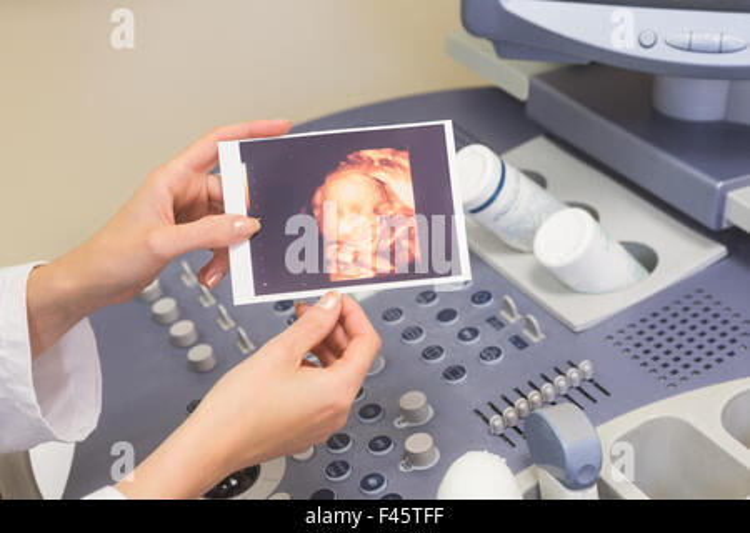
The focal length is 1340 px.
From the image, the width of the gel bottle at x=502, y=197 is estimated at 0.053 metres.
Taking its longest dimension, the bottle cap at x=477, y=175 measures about 0.050 metres.
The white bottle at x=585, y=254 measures 0.052 metres across.
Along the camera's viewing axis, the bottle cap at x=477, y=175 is 1.057 metres out.
